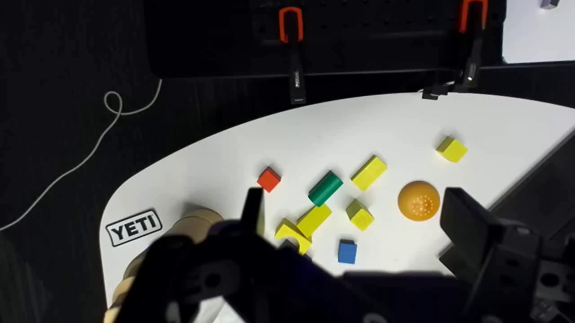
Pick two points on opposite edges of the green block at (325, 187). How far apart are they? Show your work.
True size: about 5.9 cm
Endpoints: (312, 201), (337, 176)
Size in pixels = sqrt((337 - 312)^2 + (201 - 176)^2) = 35 px
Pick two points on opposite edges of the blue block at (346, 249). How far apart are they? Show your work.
True size: about 4.0 cm
Endpoints: (345, 262), (348, 240)
Size in pixels = sqrt((348 - 345)^2 + (262 - 240)^2) = 22 px
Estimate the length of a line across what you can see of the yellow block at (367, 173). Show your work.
True size: about 5.8 cm
Endpoints: (356, 185), (381, 160)
Size in pixels = sqrt((381 - 356)^2 + (185 - 160)^2) = 35 px
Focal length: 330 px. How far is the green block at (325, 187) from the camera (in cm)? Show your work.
Distance from the camera = focal length * true size / size in pixels = 330 * 5.9 / 35 = 55.6 cm
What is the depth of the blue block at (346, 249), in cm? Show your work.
Distance from the camera = focal length * true size / size in pixels = 330 * 4.0 / 22 = 60.0 cm
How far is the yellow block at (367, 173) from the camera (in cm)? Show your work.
Distance from the camera = focal length * true size / size in pixels = 330 * 5.8 / 35 = 54.7 cm
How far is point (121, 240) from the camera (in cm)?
61.8
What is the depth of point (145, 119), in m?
1.353
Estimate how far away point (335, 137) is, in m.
0.567
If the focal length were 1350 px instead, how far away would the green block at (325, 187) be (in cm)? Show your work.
Distance from the camera = focal length * true size / size in pixels = 1350 * 5.9 / 35 = 227.6 cm
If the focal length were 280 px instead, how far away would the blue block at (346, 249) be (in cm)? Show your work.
Distance from the camera = focal length * true size / size in pixels = 280 * 4.0 / 22 = 50.9 cm
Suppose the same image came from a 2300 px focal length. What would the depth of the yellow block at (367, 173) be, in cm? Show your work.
Distance from the camera = focal length * true size / size in pixels = 2300 * 5.8 / 35 = 381.1 cm
